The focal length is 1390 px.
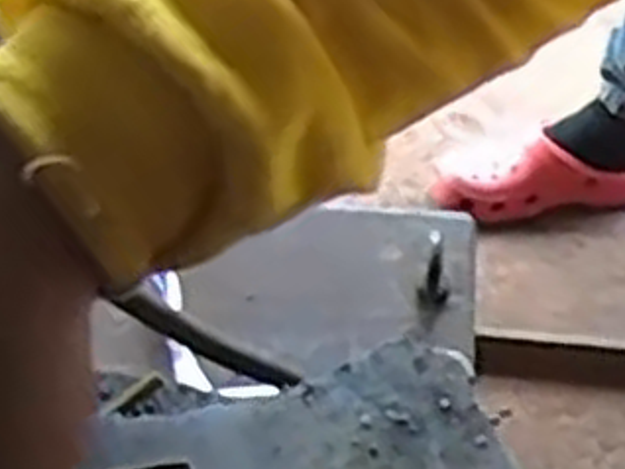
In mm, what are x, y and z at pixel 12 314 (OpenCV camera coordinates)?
(-60, 16, 275)

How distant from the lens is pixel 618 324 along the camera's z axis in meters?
1.465

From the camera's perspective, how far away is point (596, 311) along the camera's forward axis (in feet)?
4.848

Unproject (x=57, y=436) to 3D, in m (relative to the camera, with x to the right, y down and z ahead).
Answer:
(-0.051, 0.040, 0.277)

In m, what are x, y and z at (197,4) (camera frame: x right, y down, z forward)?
(-0.023, -0.047, 0.279)

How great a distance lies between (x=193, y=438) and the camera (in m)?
0.400

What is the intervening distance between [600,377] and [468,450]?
1051 mm

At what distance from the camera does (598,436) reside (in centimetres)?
137.1

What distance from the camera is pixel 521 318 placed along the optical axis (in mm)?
1462

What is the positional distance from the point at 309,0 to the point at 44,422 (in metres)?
0.103

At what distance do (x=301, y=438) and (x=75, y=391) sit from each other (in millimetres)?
131

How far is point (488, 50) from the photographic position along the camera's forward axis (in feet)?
1.111

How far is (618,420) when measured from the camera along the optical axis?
138.0cm

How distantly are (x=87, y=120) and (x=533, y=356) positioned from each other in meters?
1.196

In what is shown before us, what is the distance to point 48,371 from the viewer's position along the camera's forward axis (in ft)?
0.910

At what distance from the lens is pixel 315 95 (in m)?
0.291
